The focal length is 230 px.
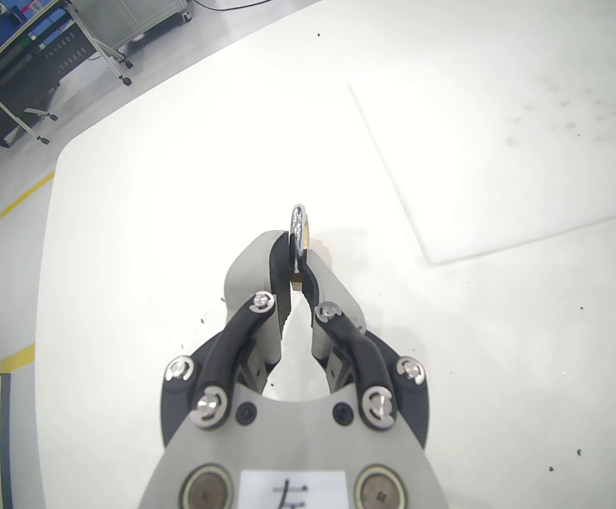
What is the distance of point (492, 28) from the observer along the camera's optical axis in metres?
0.21

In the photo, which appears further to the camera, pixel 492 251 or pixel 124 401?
pixel 124 401

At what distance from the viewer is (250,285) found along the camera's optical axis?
0.294 feet

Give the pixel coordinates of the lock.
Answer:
[300, 237]

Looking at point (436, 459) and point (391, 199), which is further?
point (391, 199)

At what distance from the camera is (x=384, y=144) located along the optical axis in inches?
7.67

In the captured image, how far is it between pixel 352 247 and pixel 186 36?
281.8 cm

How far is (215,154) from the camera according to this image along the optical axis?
0.791 ft

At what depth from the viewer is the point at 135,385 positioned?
0.607 feet

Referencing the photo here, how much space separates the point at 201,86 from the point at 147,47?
2854 millimetres

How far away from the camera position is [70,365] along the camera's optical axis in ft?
0.68

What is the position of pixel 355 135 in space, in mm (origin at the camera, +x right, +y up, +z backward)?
(51, 108, -205)

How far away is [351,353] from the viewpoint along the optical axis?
77mm

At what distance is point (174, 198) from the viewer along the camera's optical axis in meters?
0.24

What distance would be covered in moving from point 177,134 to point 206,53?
213.2 cm

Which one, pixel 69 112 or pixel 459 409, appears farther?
pixel 69 112

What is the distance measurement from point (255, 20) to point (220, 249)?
2413 mm

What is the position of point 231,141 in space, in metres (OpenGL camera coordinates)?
(-0.072, 0.120, -0.241)
